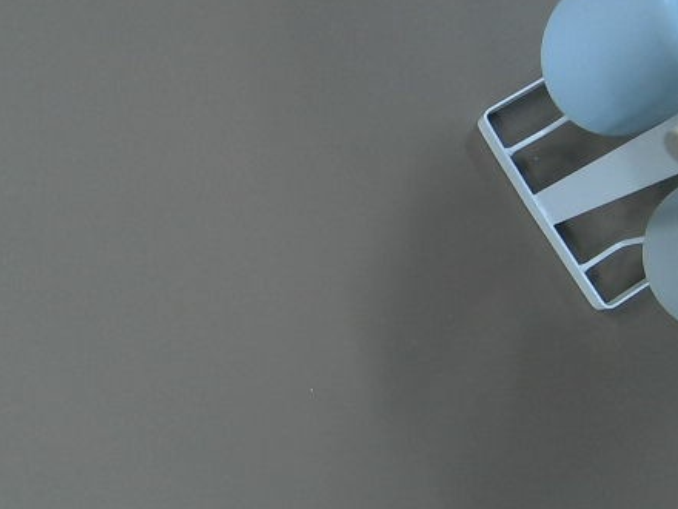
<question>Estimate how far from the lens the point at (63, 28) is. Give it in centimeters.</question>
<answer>41.8 centimeters</answer>
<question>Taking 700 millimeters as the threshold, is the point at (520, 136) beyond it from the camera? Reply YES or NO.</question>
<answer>NO</answer>
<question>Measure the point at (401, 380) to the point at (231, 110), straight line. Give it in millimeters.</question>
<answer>184 millimeters</answer>
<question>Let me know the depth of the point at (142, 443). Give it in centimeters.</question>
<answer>39.1 centimeters</answer>
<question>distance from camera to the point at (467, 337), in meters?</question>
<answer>0.413 meters</answer>
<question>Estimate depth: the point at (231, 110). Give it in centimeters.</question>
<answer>41.9 centimeters</answer>
